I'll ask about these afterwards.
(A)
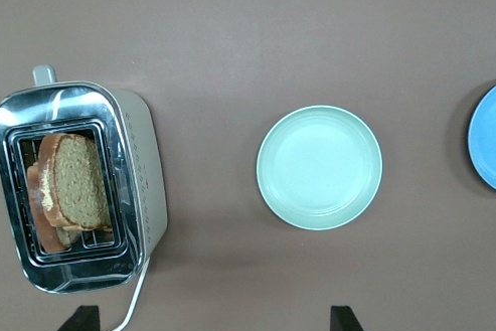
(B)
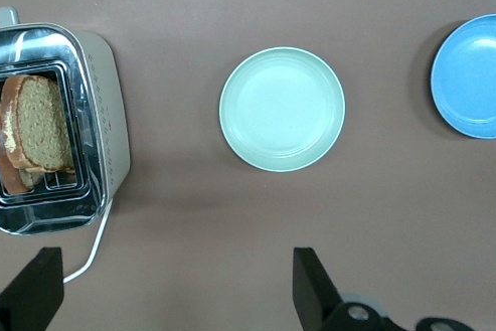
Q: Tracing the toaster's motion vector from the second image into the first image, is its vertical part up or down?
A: down
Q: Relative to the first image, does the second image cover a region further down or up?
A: down
